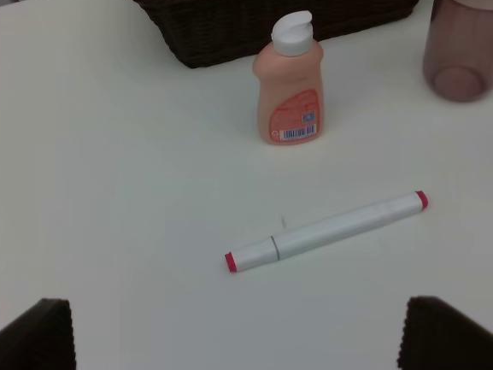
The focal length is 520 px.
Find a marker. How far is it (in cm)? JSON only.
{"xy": [327, 230], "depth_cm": 38.3}
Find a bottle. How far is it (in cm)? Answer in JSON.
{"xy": [290, 96], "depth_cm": 40.1}
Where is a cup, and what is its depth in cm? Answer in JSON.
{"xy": [459, 45], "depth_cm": 40.4}
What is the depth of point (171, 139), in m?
0.462
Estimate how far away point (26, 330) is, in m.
0.094
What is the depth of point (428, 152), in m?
0.427
